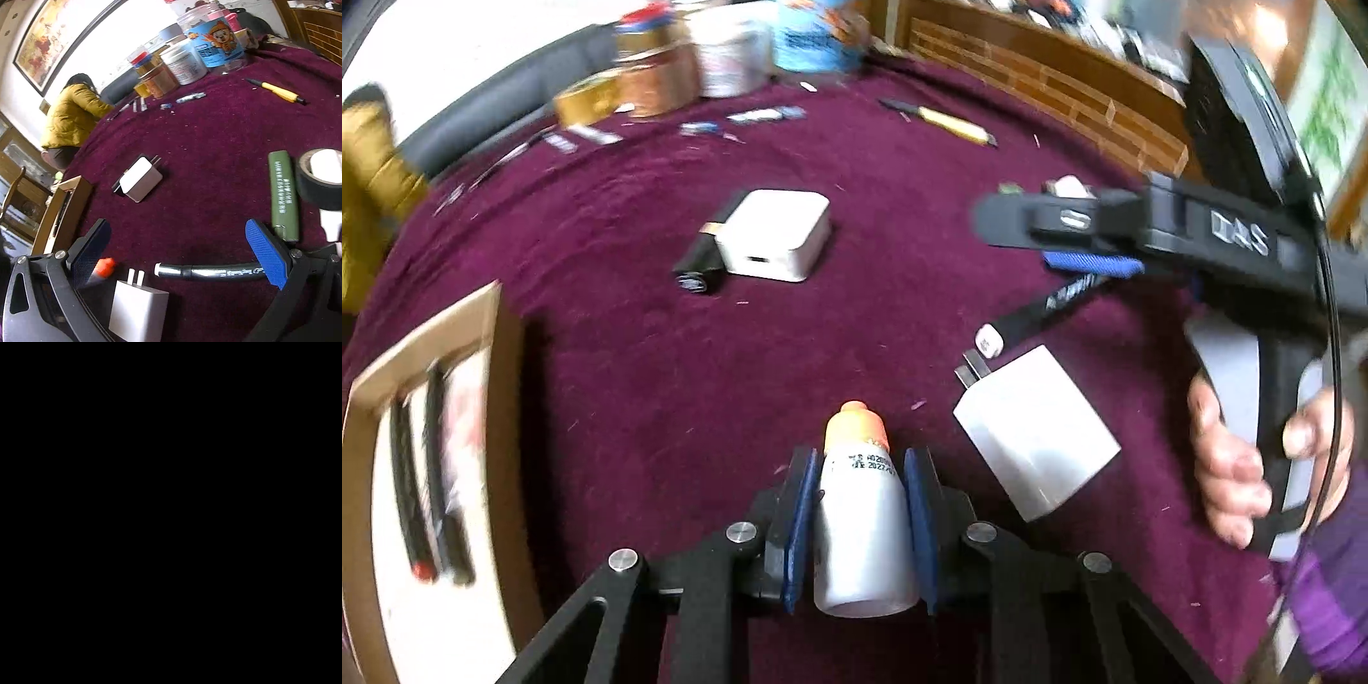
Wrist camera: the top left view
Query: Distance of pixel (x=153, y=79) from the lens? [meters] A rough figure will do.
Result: 0.36 meters
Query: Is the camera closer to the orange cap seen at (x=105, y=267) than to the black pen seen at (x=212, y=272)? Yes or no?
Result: no
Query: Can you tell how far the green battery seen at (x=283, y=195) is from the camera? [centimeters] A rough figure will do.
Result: 10 centimeters
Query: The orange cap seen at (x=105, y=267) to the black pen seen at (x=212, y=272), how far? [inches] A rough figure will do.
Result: 5 inches
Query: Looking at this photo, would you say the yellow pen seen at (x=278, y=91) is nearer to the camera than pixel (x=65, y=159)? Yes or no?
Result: yes
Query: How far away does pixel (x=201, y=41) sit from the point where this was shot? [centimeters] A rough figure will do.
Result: 24 centimeters
